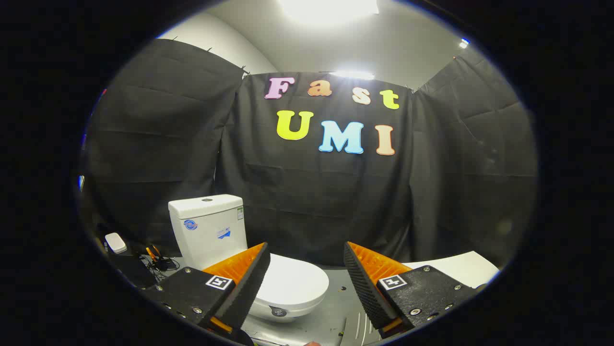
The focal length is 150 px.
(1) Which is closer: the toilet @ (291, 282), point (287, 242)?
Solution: toilet @ (291, 282)
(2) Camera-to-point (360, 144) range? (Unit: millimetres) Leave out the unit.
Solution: 1207
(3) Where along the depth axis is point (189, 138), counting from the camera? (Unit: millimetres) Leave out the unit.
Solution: 907
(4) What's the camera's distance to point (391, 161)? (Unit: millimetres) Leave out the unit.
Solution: 1156
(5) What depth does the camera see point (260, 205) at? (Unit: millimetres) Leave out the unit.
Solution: 1242
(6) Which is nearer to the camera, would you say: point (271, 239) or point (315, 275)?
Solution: point (315, 275)
